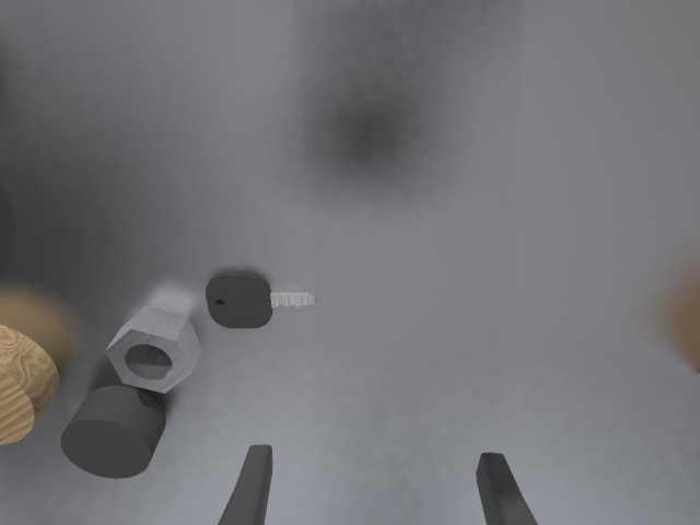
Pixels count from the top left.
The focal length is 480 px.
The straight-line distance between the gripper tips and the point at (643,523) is 26.1 centimetres.
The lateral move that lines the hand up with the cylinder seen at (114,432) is 11.6 centimetres to the left.
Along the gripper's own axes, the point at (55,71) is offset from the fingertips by 10.8 centimetres to the left, 7.5 centimetres up and 9.7 centimetres forward.
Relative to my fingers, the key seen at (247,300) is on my left.
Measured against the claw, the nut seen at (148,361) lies left.
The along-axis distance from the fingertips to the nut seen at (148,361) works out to 8.9 centimetres.
